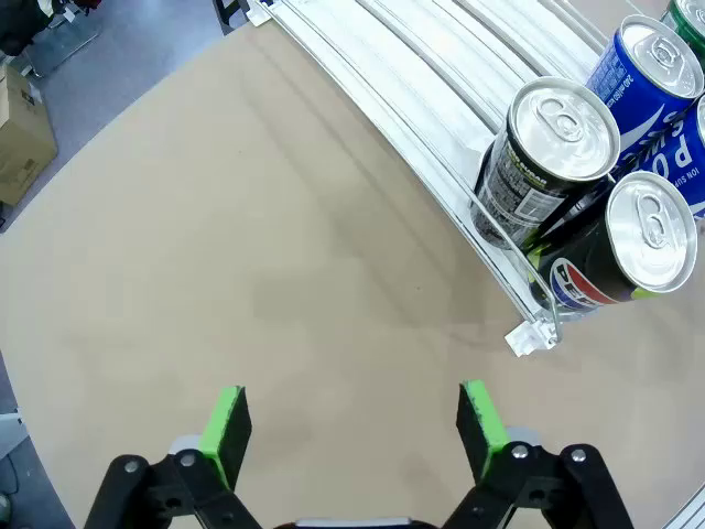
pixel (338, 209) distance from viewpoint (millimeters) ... 277
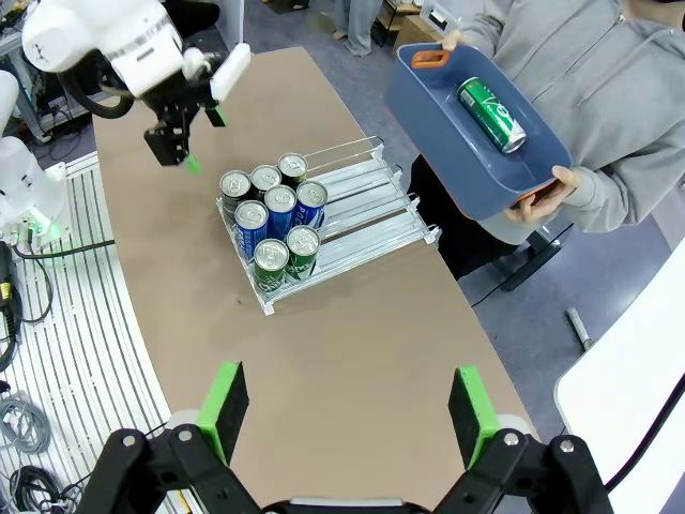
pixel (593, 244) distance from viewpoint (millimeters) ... 2114
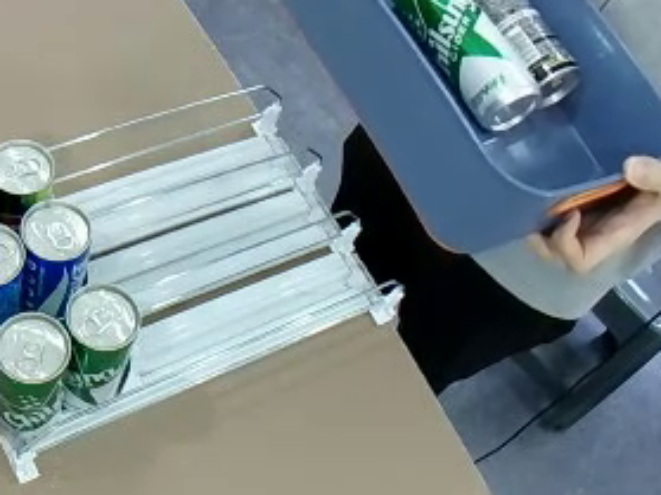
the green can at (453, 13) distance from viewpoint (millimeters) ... 624
